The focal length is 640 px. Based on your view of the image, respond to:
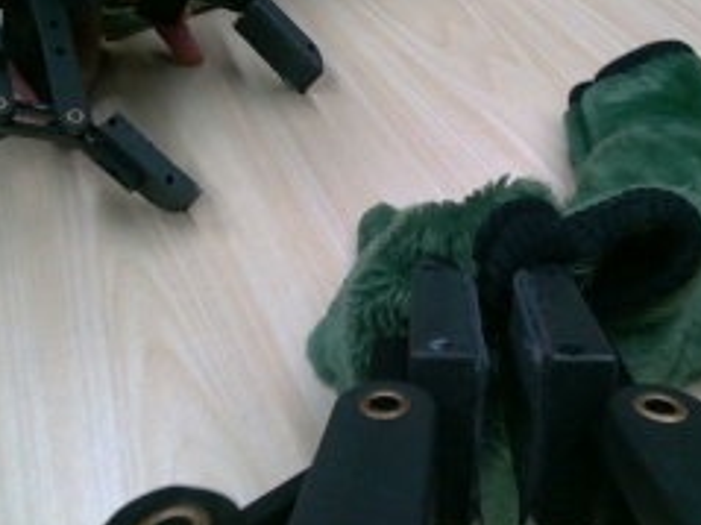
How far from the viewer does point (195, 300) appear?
0.231m

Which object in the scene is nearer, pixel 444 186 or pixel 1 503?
pixel 1 503

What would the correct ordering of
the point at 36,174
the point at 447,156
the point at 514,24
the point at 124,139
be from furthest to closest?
the point at 514,24 → the point at 36,174 → the point at 447,156 → the point at 124,139

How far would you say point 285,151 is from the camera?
27.4 cm

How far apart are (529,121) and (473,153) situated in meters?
0.031

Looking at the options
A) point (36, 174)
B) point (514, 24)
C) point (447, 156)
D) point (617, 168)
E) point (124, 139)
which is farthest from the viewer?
point (514, 24)

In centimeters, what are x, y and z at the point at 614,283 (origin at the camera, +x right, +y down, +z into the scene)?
(5.8, 0.5, 13.5)

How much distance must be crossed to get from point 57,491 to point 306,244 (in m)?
0.110

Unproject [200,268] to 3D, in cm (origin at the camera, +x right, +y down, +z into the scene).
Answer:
(-5.4, 0.2, 24.0)

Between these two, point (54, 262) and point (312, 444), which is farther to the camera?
point (54, 262)

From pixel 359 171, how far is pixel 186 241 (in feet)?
0.237

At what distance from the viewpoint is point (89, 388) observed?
21.5 cm

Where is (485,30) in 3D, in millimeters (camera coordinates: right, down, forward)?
(67, -115, 309)

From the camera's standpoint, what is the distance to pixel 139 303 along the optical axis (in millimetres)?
234

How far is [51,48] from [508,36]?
19.7cm

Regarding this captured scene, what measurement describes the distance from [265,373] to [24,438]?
0.245 ft

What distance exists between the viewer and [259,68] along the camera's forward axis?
31.4 cm

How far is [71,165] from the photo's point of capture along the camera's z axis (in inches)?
11.29

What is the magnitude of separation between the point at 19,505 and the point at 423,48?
0.803 feet

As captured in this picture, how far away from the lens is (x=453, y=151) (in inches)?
10.23

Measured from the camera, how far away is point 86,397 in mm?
213

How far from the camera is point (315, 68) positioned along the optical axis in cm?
27.8

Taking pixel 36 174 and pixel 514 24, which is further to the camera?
pixel 514 24
